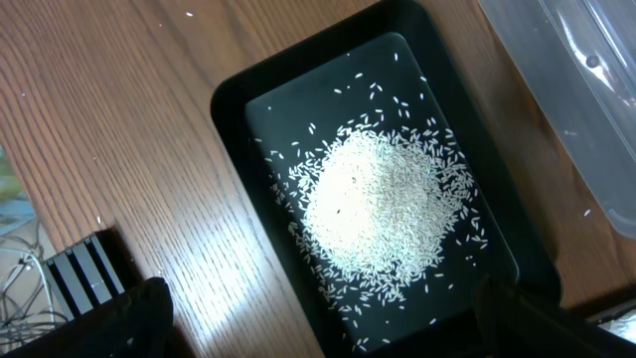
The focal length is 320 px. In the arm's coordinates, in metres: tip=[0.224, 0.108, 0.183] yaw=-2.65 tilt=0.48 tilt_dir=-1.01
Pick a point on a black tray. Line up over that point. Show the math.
Black tray: at (276, 97)
Going straight down, the gripper lands at: (327, 222)
Gap right in the picture ~ -0.046 m
Gap up in the picture ~ 0.110 m
Picture right, in the arm's axes = (cos(yaw), sin(yaw)) = (cos(-2.65), sin(-2.65)) = (-0.882, -0.472)
Picture up, in the arm's axes = (-sin(yaw), cos(yaw)) = (0.472, -0.882)
Move = gap right * picture right + gap up * picture up = -0.046 * (-0.882, -0.472) + 0.110 * (0.472, -0.882) = (0.092, -0.075) m
Target = tip + move = (0.224, 0.108) + (0.092, -0.075) = (0.316, 0.033) m
Distance to move = sqrt(0.092**2 + (-0.075)**2) = 0.119 m
Already lined up (within 0.02 m)? 0.119 >= 0.02, so no
